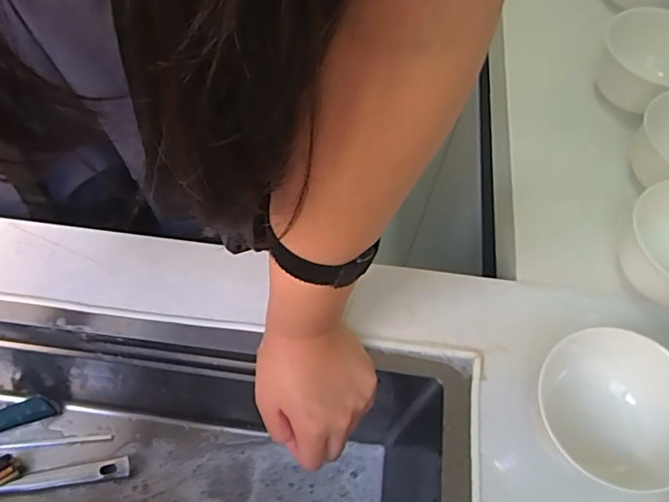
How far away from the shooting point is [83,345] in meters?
0.435

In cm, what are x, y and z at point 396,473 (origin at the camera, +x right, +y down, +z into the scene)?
(6.3, 22.8, 50.8)

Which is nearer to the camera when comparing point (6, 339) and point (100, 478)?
point (6, 339)

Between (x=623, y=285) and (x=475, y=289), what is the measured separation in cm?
12.4

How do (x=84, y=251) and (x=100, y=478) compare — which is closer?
(x=84, y=251)

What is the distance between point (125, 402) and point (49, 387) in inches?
3.60

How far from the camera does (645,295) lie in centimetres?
44.2

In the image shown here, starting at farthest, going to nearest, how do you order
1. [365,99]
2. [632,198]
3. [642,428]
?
[632,198]
[642,428]
[365,99]

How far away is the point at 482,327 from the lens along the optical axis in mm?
436

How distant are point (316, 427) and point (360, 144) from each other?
0.746 ft

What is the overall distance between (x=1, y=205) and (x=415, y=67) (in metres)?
0.460

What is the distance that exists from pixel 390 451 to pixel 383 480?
0.032 m

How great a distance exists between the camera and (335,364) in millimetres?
382

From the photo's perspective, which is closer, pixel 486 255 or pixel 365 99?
pixel 365 99

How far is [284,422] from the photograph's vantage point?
1.247ft

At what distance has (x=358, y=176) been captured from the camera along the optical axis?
0.753 ft

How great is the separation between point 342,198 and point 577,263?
31.3 cm

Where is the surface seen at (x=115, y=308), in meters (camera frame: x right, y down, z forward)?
(-0.186, 0.049, 0.421)

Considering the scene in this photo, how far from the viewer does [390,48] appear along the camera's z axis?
0.187 m

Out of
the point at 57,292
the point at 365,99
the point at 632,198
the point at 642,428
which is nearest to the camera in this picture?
the point at 365,99

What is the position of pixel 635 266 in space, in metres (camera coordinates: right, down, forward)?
(0.243, 0.016, 0.439)

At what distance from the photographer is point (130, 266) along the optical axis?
439 mm

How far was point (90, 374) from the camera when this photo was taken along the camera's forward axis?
1.944 feet
